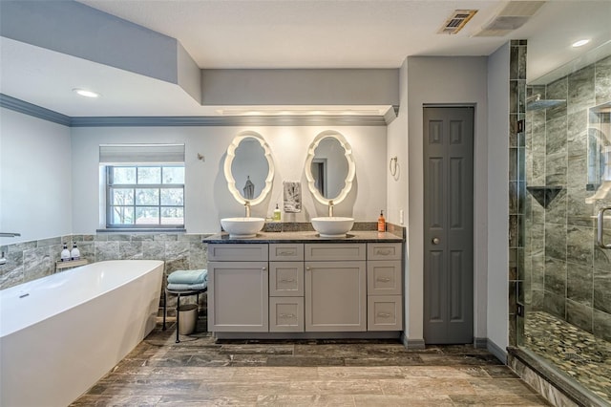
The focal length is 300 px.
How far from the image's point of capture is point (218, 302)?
2855 mm

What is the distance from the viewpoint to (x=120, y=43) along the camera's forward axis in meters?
2.14

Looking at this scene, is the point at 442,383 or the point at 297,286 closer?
the point at 442,383

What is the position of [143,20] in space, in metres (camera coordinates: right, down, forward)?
(-1.16, -1.31, 2.12)

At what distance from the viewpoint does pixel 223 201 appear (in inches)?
137

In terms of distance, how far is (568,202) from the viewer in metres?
2.95

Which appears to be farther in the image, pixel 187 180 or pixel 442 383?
pixel 187 180

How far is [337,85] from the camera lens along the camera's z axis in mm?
2973

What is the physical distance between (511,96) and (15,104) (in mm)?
4400

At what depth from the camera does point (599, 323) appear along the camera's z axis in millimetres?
2688

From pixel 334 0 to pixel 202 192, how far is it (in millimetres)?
2403

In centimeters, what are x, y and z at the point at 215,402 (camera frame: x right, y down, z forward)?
(-62, 137, 204)

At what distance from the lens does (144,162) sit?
136 inches

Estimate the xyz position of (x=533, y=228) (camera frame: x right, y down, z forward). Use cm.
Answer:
(247, 27, 321)

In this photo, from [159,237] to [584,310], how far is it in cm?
444

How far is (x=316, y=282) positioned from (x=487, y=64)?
101 inches

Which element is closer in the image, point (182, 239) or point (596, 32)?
point (596, 32)

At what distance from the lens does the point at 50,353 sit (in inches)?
73.3

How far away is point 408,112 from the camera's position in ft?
8.89

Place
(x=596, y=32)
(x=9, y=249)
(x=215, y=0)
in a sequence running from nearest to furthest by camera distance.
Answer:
(x=215, y=0) → (x=596, y=32) → (x=9, y=249)

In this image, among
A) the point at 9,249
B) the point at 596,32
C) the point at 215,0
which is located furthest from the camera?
the point at 9,249

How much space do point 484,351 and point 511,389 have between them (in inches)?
20.5

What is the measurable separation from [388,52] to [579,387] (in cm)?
278
